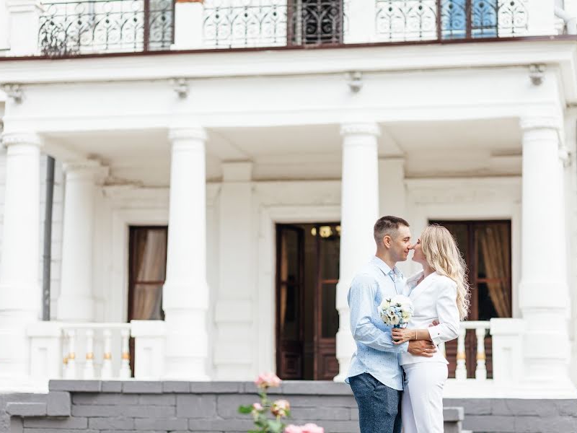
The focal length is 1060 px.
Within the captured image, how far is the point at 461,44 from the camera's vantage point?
39.6ft

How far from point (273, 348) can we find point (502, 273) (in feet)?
11.3

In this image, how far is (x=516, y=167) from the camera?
14.7 metres

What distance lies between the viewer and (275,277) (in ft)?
51.4

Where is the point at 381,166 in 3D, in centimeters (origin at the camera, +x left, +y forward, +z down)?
(-131, 1501, -71)

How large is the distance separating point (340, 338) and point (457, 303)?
6.00 metres

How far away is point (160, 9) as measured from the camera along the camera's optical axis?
50.5ft

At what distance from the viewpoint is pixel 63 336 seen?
43.2 ft

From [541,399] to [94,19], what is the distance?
290 inches

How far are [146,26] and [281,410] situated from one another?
8761mm

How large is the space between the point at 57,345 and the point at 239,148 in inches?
146

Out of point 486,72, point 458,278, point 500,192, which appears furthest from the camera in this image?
point 500,192

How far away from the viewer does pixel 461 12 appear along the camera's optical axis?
14.5 metres

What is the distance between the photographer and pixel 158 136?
44.4ft

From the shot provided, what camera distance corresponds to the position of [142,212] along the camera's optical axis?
52.3ft

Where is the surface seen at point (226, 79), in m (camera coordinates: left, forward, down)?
(0.75, 12.83, -1.65)

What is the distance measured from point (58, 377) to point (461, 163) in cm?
624

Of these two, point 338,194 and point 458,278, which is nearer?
point 458,278

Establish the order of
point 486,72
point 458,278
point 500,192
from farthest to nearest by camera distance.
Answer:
point 500,192, point 486,72, point 458,278

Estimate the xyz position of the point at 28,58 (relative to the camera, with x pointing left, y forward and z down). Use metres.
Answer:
(3.18, 12.99, -1.94)

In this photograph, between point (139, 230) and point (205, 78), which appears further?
point (139, 230)

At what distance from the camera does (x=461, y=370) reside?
12181 millimetres

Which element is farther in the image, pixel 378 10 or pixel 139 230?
pixel 139 230
